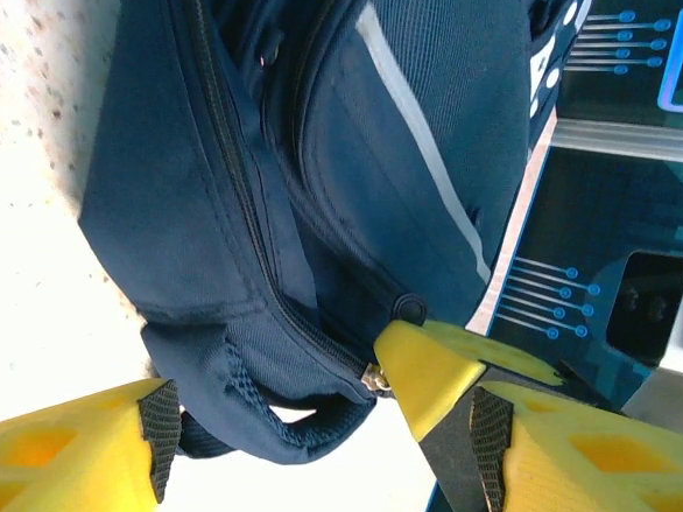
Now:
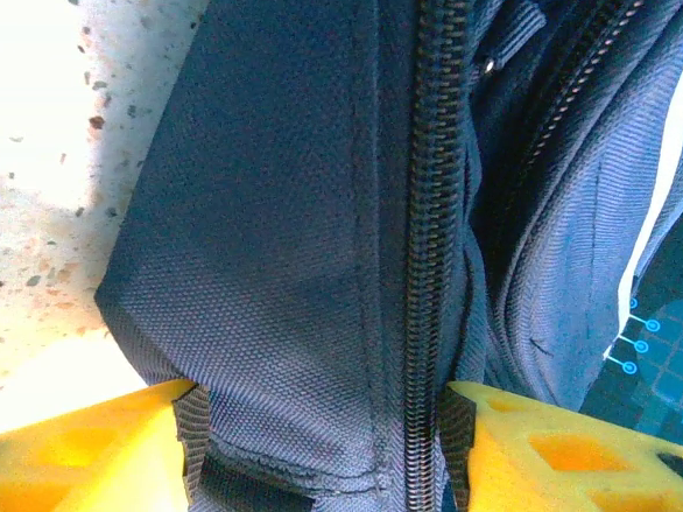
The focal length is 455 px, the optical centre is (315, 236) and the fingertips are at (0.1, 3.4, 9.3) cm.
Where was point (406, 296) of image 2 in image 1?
[229, 172]
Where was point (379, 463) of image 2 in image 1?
[251, 293]
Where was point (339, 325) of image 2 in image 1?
[201, 207]
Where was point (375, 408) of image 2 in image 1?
[235, 256]
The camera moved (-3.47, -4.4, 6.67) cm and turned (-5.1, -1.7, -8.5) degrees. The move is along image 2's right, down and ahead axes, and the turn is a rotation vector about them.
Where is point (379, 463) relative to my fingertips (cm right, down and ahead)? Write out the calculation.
In image 1: (251, 293)
Lens distortion: small
Without the rotation = (251, 293) rotated by (5.1, 1.7, 8.5) degrees = (260, 243)
Parallax in y = 243 − 463 = -220 px
Pixels from centre = 243 − 236 = 7 px
Depth = (focal length × move down − pixels from centre × move ahead) / parallax = (455 × (-4.4) − 7 × 6.67) / (-220) = (-2002 − 46.69) / (-220) = -2048.69 / (-220) = 9.3 cm
Right of the camera = (x − centre x) × depth / focal length = (379 − 315) × 9.3 / 455 = 1.3 cm
Down from the camera = (y − centre y) × depth / focal length = (463 − 236) × 9.3 / 455 = 4.6 cm
From the fingertips = (right, down, depth) − fingertips = (1.3, 4.6, 9.3) − (0.1, 3.4, 9.3) = (1.2, 1.2, 0.0) cm
Is that point where the fingertips would close? maybe
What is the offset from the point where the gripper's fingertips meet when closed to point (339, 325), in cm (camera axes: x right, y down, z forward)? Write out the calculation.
In image 1: (201, 207)
Lens distortion: small
Without the rotation = (201, 207) rotated by (5.1, 1.7, 8.5) degrees = (223, 151)
Parallax in y = 151 − 325 = -174 px
Pixels from centre = 151 − 236 = -85 px
Depth = (focal length × move down − pixels from centre × move ahead) / parallax = (455 × (-4.4) − (-85) × 6.67) / (-174) = (-2002 − (-566.95)) / (-174) = -1435.05 / (-174) = 8.2 cm
Right of the camera = (x − centre x) × depth / focal length = (339 − 315) × 8.2 / 455 = 0.4 cm
Down from the camera = (y − centre y) × depth / focal length = (325 − 236) × 8.2 / 455 = 1.6 cm
From the fingertips = (right, down, depth) − fingertips = (0.4, 1.6, 8.2) − (0.1, 3.4, 9.3) = (0.3, -1.8, -1.1) cm
Is that point where the fingertips would close? no
